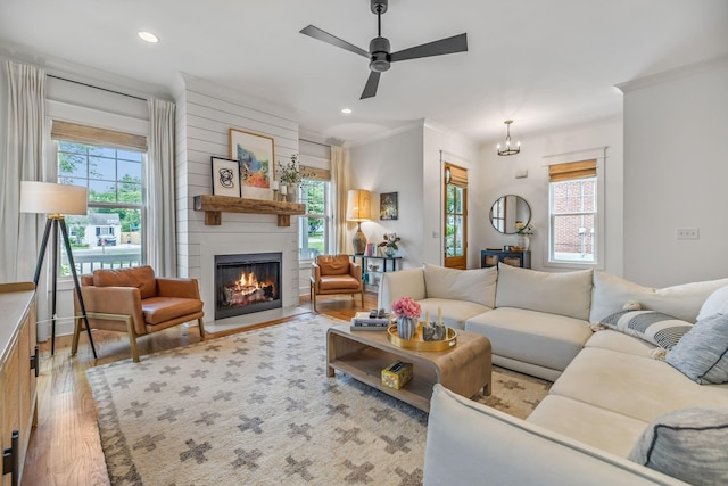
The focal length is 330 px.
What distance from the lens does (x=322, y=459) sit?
1598 millimetres

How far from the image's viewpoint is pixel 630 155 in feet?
12.1

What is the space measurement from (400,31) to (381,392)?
2.94 metres

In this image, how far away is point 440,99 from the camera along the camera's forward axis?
14.2 ft

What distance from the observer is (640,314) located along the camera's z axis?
2.14 m

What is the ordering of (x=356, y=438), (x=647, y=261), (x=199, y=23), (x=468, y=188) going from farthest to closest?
1. (x=468, y=188)
2. (x=647, y=261)
3. (x=199, y=23)
4. (x=356, y=438)

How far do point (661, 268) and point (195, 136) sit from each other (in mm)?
5409

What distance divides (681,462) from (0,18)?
185 inches

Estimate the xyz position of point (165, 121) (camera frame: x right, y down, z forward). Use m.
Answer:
(-2.39, -1.47, 3.95)

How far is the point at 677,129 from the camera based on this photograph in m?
3.42

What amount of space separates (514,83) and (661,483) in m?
4.23

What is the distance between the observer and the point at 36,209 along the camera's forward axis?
8.70 ft

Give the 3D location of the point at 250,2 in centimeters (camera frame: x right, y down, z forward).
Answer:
(-87, -184, 251)

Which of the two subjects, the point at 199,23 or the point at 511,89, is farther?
the point at 511,89

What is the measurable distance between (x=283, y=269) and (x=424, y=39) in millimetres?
3278

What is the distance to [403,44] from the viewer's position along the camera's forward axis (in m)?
3.07

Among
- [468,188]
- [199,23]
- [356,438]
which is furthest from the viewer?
[468,188]

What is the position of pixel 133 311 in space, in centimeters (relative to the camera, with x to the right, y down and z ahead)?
(-197, 58, 280)

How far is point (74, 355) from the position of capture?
2.91 metres

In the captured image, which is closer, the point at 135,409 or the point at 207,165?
the point at 135,409

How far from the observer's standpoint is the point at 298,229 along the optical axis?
5.39 m

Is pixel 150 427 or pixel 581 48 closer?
pixel 150 427

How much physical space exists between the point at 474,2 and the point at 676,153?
274 cm
